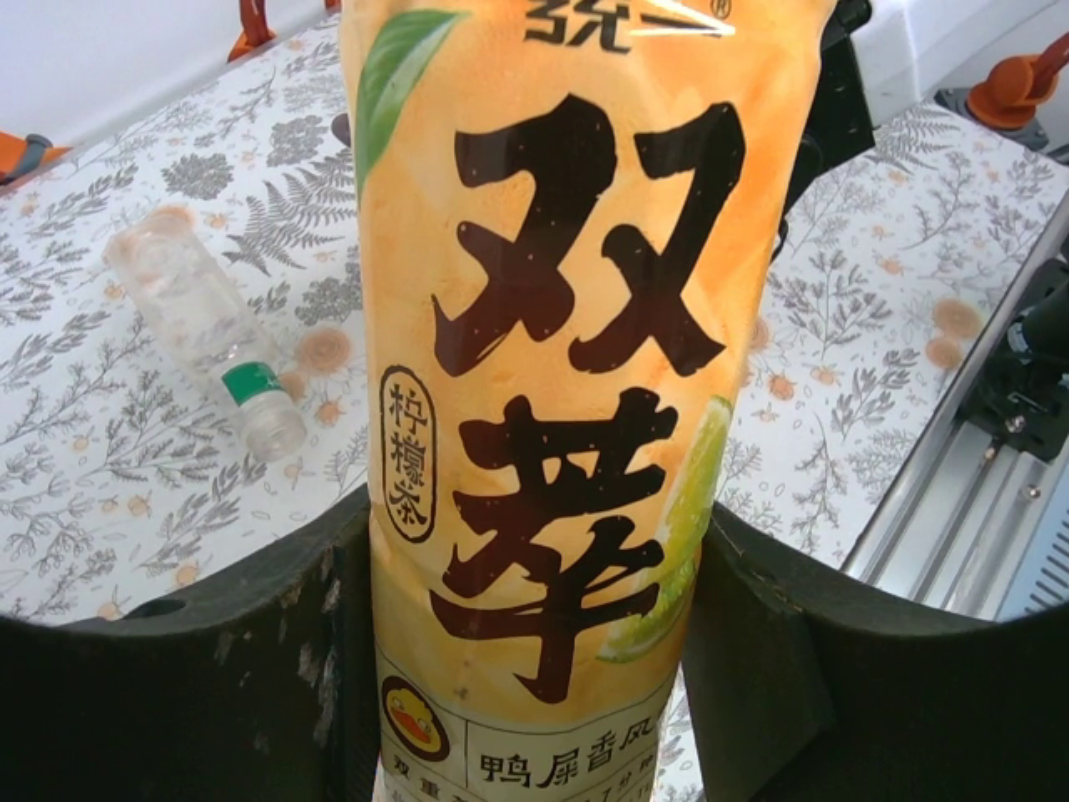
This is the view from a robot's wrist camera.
Input: I need to know whether the bottle seen at <197, 316> is too wide for fingers that open to 13 centimeters. Is it?
A) Yes
B) No
Output: B
Input: For horizontal centring in the photo, must the label seen at <246, 380> travel left or right?
A) left
B) right
Output: B
Input: Would the bottle seen at <197, 316> need to be nudged right or left to be horizontally centred in the image?
A) right
B) left
Output: A
